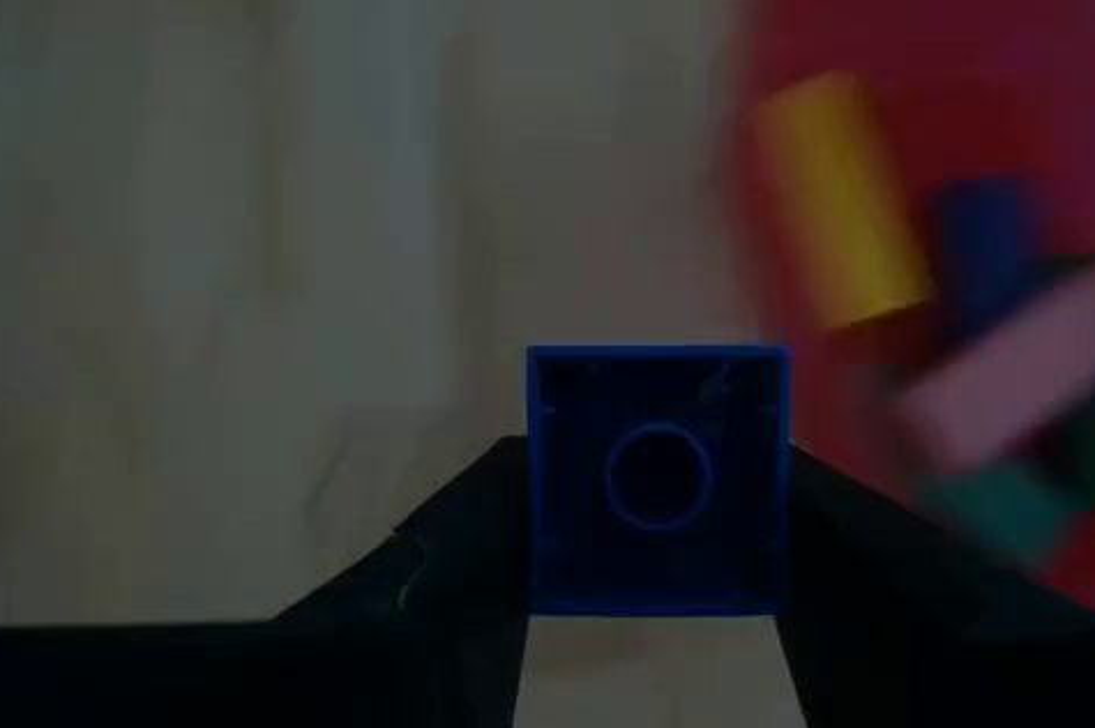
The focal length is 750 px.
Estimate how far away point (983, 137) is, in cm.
23.7
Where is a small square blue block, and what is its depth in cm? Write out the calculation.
Pixel: (658, 420)
Endpoints: (658, 349), (658, 613)
Span in the image = 613 - 349 = 264 px
Actual span ~ 3.1 cm
Depth = focal length * actual span / span in the image = 750 * 3.1 / 264 = 8.8 cm
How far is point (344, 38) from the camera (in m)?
0.245
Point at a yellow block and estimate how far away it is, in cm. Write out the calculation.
Pixel: (817, 137)
Endpoints: (798, 83), (878, 314)
Span in the image = sqrt((878 - 798)**2 + (314 - 83)**2) = 244 px
Actual span ~ 7.4 cm
Depth = focal length * actual span / span in the image = 750 * 7.4 / 244 = 22.7 cm
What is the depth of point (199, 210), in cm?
23.2
